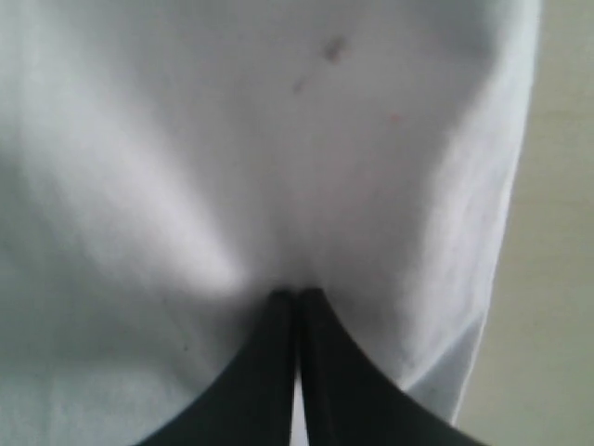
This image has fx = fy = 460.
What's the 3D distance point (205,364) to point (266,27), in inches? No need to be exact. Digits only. 3
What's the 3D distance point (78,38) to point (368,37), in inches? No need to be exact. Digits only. 2
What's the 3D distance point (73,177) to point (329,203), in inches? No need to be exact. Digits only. 2
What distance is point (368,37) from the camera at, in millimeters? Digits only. 91
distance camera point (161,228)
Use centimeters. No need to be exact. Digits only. 10
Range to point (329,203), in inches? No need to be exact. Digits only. 4
